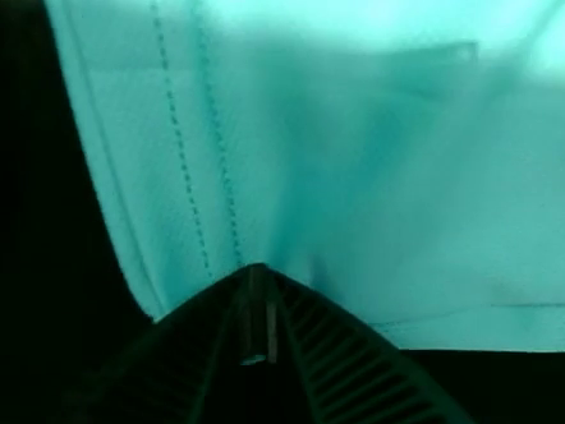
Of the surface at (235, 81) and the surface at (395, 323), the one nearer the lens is the surface at (235, 81).
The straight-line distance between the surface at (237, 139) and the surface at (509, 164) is 2.3 in.
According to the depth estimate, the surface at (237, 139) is 4.7 in from the camera.
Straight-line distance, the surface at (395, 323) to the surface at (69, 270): 3.0 in.
